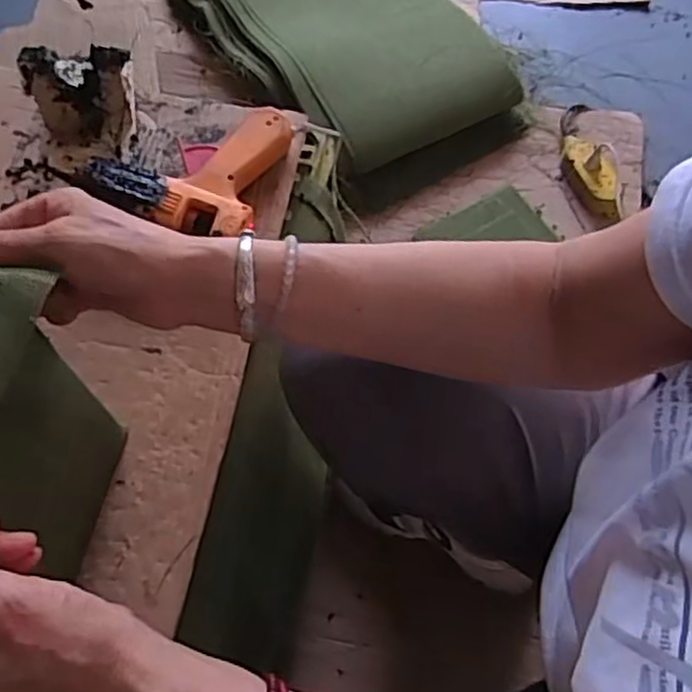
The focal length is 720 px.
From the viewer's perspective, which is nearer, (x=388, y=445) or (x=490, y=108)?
(x=388, y=445)

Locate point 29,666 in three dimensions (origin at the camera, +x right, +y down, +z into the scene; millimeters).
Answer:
(-130, 131, 299)

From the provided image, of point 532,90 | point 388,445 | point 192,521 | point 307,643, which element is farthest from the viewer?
point 532,90

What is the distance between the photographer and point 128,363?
1.966ft

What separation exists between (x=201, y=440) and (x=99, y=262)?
244mm

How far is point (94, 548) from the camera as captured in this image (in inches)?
21.35

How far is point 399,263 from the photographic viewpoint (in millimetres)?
395

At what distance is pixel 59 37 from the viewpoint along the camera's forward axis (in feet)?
3.95

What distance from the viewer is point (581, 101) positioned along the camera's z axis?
113.2 cm

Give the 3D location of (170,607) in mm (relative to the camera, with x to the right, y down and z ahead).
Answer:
(-126, 187, 522)

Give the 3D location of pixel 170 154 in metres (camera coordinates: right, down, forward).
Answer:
(-0.171, -0.187, 0.687)

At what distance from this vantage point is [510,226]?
1037 millimetres

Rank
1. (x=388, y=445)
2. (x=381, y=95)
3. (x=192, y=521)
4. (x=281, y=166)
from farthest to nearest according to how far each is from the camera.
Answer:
(x=381, y=95), (x=281, y=166), (x=192, y=521), (x=388, y=445)

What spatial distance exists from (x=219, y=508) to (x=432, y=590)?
35.5 cm

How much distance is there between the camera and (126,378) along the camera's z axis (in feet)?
1.96

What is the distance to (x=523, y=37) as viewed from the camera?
3.858 feet

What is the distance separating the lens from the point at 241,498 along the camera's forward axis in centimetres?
62.4

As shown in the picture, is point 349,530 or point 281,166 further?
point 349,530

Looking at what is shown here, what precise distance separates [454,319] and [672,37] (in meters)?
1.07

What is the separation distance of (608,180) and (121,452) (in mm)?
796

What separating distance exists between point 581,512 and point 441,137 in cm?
79.0

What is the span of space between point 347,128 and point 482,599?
0.66m
